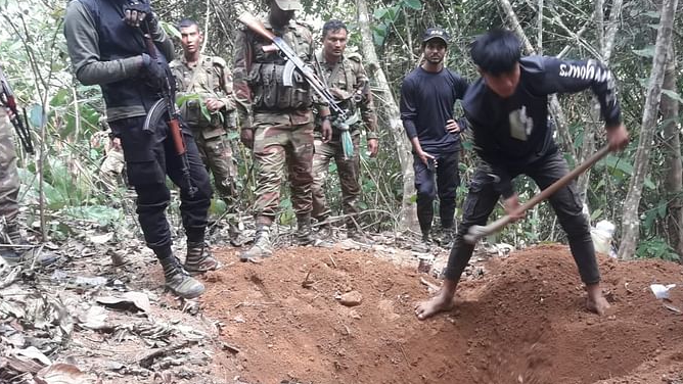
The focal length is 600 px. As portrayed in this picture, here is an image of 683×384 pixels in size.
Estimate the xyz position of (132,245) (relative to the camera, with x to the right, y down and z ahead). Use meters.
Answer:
(-1.79, 0.46, 5.20)

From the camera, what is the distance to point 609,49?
532cm

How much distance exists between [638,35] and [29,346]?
584 cm

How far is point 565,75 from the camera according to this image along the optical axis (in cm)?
315

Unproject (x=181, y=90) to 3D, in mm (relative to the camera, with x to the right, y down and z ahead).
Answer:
(-1632, -1040, 6141)

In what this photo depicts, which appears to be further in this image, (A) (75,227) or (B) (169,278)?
(A) (75,227)

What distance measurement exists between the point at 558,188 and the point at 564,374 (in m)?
1.07

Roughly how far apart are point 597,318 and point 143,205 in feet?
9.36

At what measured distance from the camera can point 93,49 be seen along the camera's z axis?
3.45 m

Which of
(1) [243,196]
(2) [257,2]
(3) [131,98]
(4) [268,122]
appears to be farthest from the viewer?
(2) [257,2]

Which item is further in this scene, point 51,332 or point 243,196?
point 243,196

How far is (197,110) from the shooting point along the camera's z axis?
6.01 metres

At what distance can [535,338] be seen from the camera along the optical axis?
12.5 feet

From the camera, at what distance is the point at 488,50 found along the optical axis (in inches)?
121

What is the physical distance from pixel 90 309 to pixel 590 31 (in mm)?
5820

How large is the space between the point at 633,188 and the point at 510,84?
1.80 meters

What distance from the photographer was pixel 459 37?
24.7ft

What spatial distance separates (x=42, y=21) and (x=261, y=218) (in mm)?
3558

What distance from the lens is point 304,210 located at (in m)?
5.30

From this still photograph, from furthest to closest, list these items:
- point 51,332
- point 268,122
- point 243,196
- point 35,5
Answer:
point 243,196
point 35,5
point 268,122
point 51,332

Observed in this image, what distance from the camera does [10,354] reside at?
2565mm

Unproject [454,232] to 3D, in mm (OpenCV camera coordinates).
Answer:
(1129, 403, 5946)

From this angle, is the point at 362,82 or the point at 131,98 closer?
the point at 131,98
